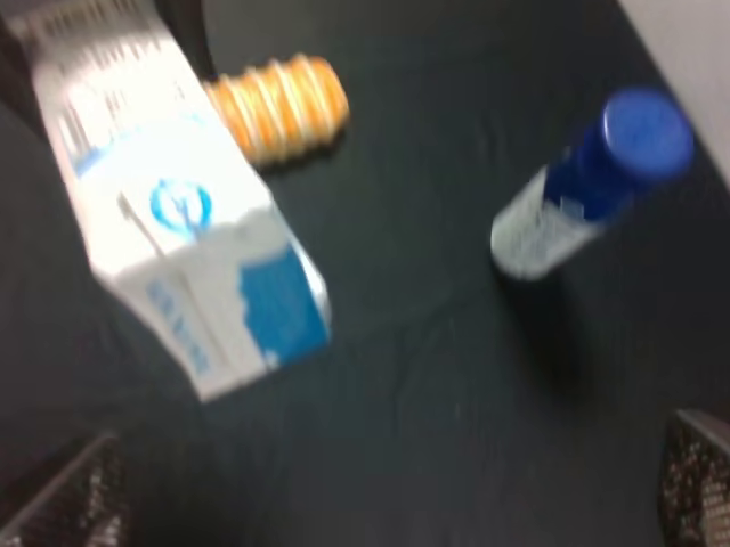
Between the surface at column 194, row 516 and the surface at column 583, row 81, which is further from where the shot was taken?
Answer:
the surface at column 583, row 81
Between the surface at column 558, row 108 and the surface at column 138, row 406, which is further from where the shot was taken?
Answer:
the surface at column 558, row 108
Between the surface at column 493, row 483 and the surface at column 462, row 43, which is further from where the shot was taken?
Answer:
the surface at column 462, row 43
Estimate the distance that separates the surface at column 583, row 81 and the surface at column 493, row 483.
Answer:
33.4cm
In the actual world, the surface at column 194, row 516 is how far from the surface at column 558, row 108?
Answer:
40.7cm
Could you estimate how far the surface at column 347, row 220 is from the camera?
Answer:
49.2cm
